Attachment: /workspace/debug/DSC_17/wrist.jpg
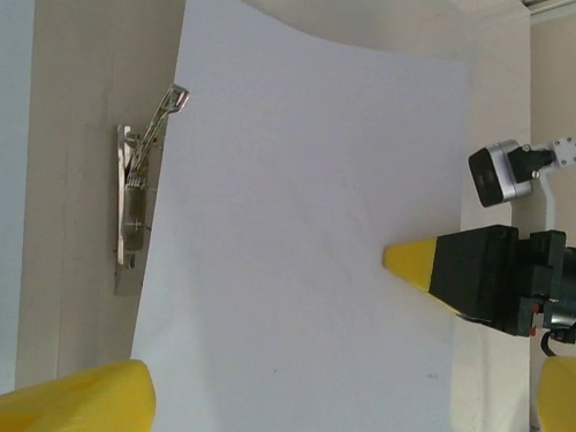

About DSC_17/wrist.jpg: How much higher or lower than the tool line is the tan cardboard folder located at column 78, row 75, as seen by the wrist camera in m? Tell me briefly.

About 0.03 meters up.

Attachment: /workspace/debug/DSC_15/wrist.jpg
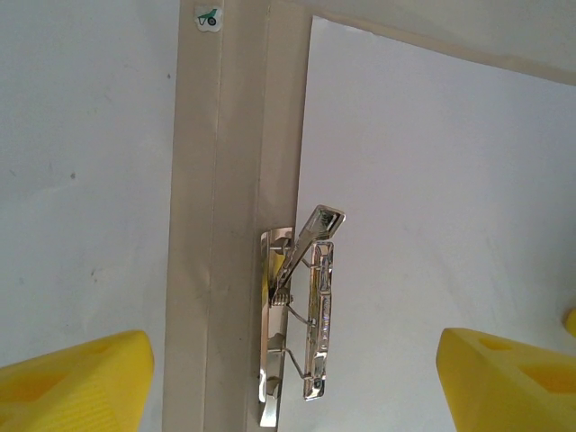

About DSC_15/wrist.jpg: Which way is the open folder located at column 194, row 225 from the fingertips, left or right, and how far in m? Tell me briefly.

Should be 0.05 meters left.

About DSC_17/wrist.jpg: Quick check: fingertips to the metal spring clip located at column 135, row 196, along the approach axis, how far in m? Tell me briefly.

The metal spring clip located at column 135, row 196 is 0.17 meters ahead.

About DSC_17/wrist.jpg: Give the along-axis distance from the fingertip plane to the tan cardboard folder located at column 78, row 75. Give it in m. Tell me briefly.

0.18 meters.

